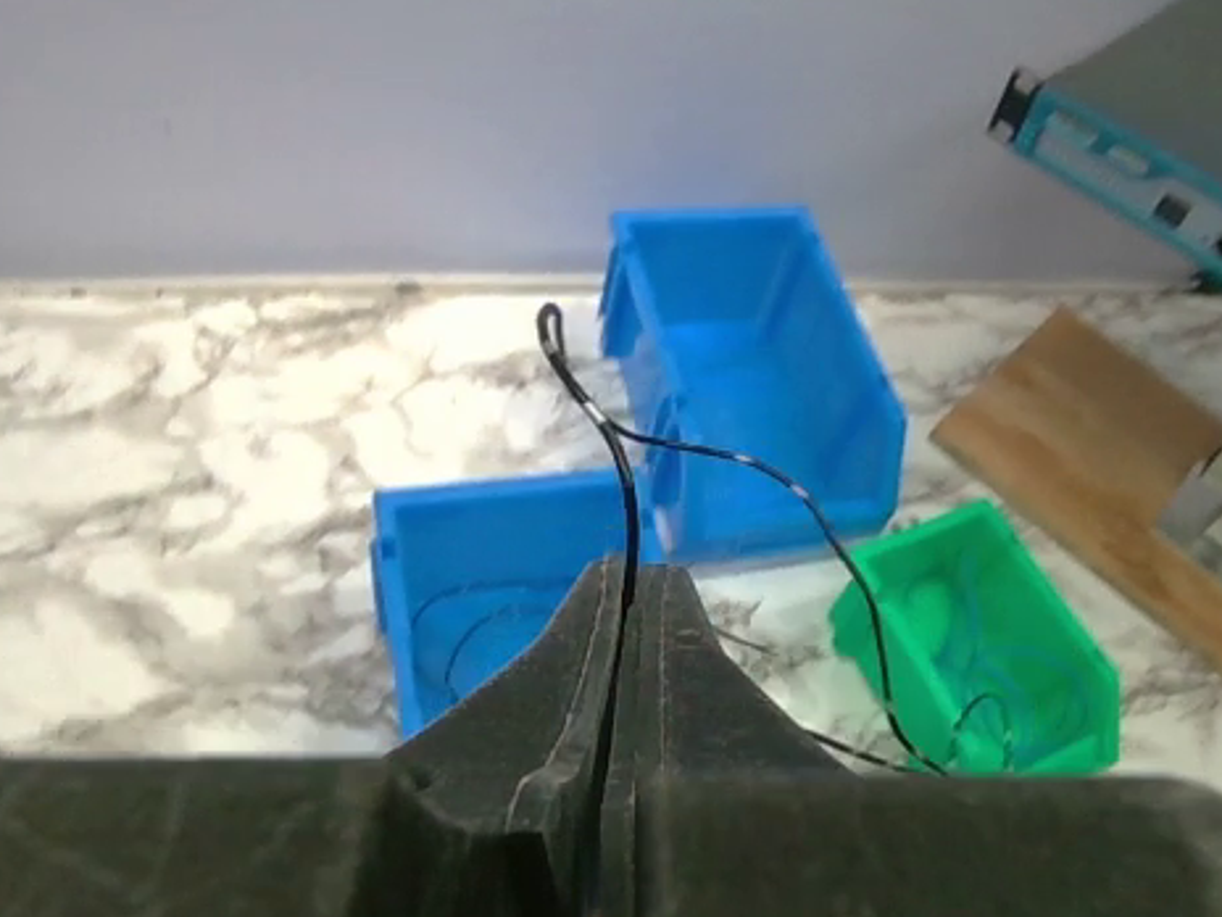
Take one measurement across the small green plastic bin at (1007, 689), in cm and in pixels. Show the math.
True size ≈ 12.4 cm
Edges: (893, 684), (1078, 623)
Apparent size = √((1078 - 893)² + (684 - 623)²) = 195 px
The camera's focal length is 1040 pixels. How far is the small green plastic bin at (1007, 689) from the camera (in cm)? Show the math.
Depth = focal length · true size / apparent size = 1040 · 12.4 / 195 = 66.1 cm
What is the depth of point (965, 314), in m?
0.909
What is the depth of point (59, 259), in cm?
72.9
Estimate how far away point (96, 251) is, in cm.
73.1
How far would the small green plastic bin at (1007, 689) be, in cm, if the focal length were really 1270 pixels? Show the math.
Depth = focal length · true size / apparent size = 1270 · 12.4 / 195 = 80.8 cm
